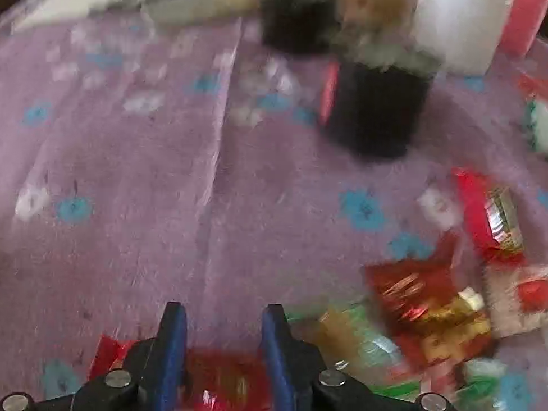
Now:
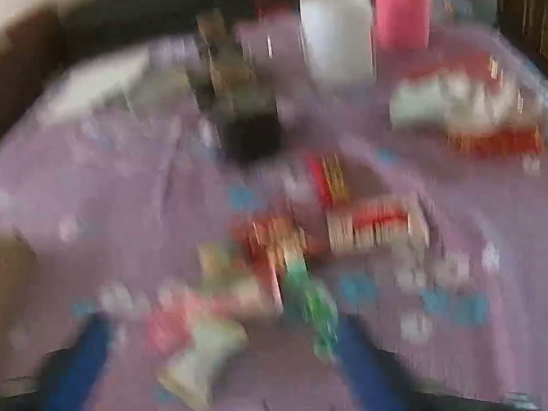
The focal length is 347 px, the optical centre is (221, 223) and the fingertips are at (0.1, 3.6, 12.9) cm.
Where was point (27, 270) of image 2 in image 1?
out of view
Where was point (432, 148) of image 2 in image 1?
out of view
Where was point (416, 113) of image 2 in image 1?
out of view
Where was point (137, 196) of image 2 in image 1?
[167, 158]
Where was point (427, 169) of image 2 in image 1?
out of view
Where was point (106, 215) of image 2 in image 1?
[106, 185]
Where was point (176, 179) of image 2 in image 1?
[237, 142]
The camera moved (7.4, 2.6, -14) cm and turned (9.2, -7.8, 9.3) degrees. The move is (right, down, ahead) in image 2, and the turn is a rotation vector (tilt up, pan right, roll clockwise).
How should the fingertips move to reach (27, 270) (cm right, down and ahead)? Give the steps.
Same point in image 1: out of view, so can't triangulate
Depth ≈ 30.4 cm
Right of the camera ≈ -19.4 cm
Down from the camera ≈ 4.7 cm
Offset = (right, down, depth) − fingertips = (-19.4, 4.7, 30.4) − (0.1, 3.6, 12.9) = (-19.5, 1.1, 17.5) cm
Would closing now pinch that exact spot? no
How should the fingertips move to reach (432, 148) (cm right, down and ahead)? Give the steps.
Same point in image 1: out of view, so can't triangulate
Depth ≈ 25.6 cm
Right of the camera ≈ 18.3 cm
Down from the camera ≈ -6.6 cm
Offset = (right, down, depth) − fingertips = (18.3, -6.6, 25.6) − (0.1, 3.6, 12.9) = (18.2, -10.2, 12.7) cm
Would closing now pinch that exact spot? no
